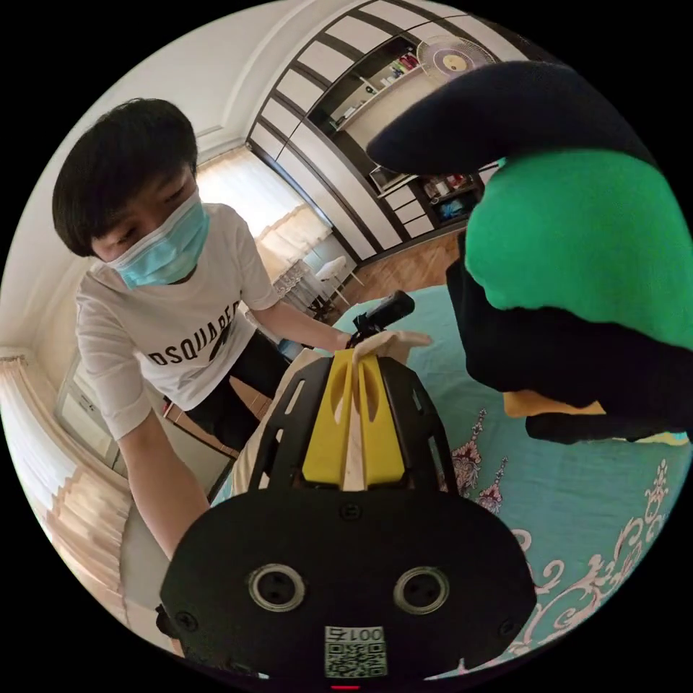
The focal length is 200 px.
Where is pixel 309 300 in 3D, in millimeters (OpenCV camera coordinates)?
(-576, -769, 2879)

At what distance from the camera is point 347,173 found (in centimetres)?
220.3

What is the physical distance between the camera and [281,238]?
107.95 inches

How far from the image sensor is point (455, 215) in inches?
77.80

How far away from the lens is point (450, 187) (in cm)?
178.5

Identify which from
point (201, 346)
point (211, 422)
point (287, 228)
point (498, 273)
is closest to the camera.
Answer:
point (498, 273)

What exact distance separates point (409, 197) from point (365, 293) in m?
1.410

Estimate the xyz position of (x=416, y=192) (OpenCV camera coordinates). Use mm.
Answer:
(833, -1981, 1956)

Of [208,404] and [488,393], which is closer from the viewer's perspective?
[488,393]

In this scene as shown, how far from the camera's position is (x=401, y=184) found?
6.293 feet

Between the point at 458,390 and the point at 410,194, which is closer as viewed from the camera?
the point at 458,390

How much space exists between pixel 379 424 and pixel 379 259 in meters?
3.501

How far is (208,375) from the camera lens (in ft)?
2.077

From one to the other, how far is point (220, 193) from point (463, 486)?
12.569 ft

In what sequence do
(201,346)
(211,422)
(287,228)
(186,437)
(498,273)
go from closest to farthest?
(498,273)
(201,346)
(211,422)
(186,437)
(287,228)

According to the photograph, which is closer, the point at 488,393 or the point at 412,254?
the point at 488,393

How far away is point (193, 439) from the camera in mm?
1942

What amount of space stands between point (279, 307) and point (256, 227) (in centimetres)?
284.2

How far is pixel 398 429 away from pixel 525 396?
13.4 cm

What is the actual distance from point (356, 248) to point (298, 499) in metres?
3.675

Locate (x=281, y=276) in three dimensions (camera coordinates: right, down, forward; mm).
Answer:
(-935, -1070, 2641)

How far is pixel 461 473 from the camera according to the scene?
24.4cm

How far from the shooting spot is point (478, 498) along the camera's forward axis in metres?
0.204
